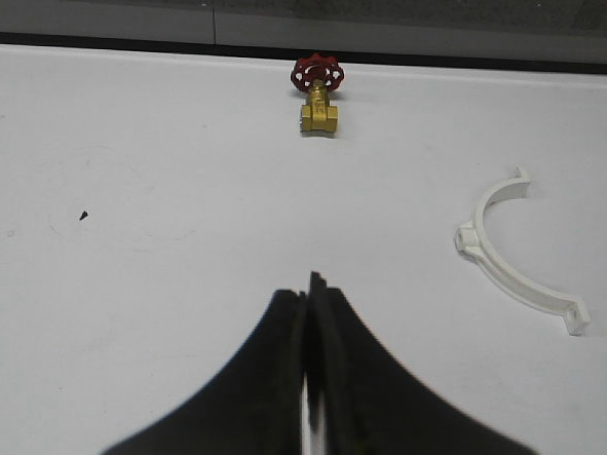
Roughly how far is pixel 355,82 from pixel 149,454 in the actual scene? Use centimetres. 51.0 cm
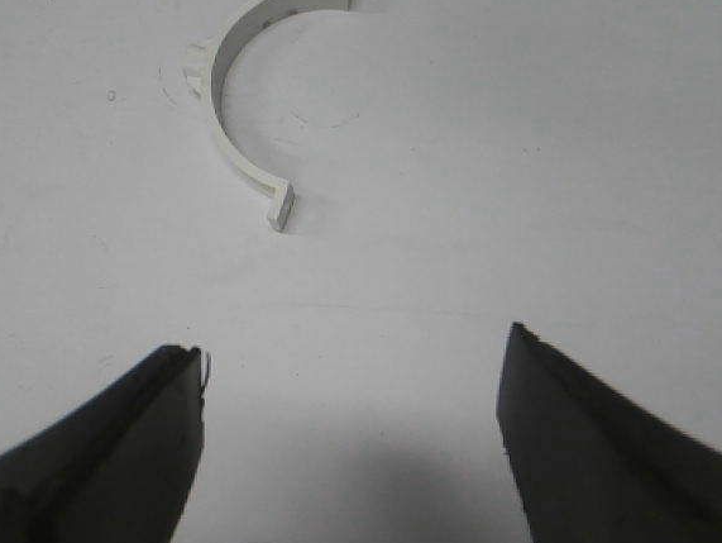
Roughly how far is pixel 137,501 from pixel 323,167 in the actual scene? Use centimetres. 24.5 cm
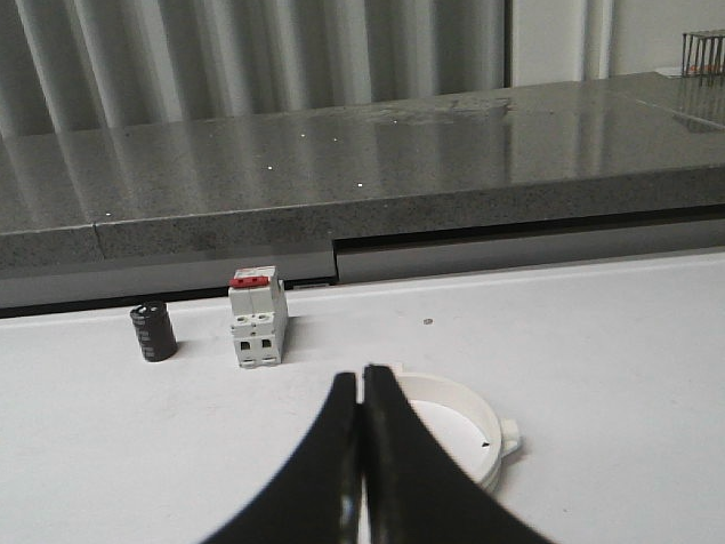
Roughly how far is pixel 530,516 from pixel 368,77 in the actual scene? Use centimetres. 88.8 cm
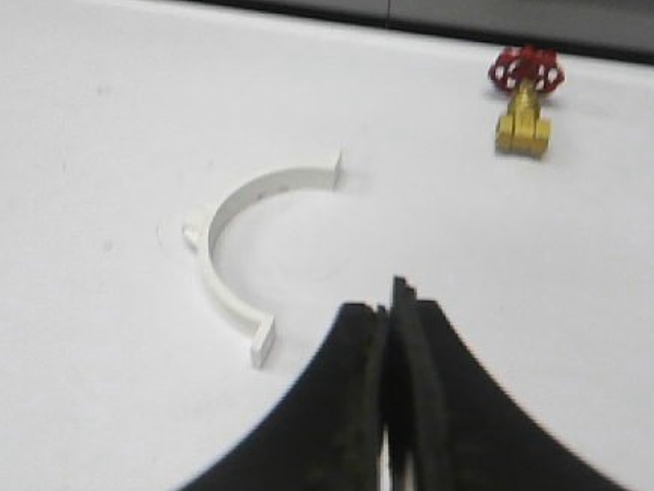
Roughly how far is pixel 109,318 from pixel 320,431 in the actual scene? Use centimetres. 34.9 cm
